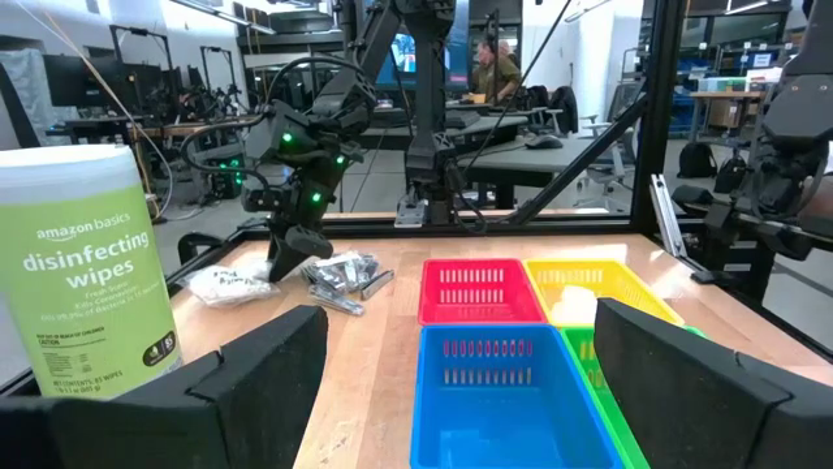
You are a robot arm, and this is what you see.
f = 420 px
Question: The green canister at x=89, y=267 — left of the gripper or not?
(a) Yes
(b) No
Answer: (a)

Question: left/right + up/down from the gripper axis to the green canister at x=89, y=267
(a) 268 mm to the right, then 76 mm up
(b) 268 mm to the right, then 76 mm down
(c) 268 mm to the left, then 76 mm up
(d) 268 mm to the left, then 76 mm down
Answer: (d)

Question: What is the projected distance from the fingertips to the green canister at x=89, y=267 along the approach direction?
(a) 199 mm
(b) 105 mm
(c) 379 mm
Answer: (a)

